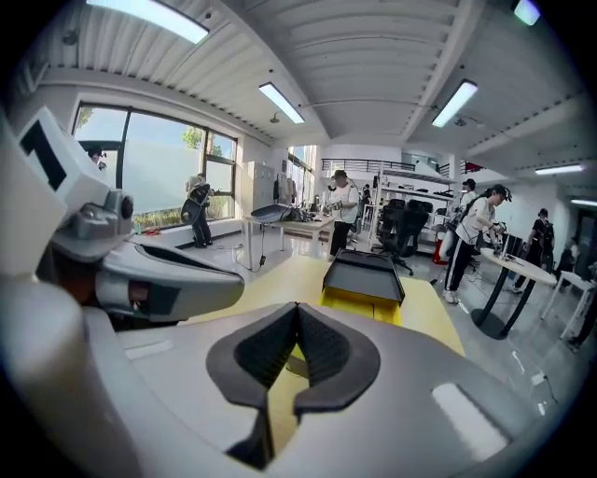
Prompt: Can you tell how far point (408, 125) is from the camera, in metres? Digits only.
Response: 5.14

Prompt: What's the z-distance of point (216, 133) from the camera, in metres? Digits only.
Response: 6.70

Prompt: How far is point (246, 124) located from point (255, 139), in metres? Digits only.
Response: 1.23

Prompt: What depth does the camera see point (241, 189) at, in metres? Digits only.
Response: 8.58

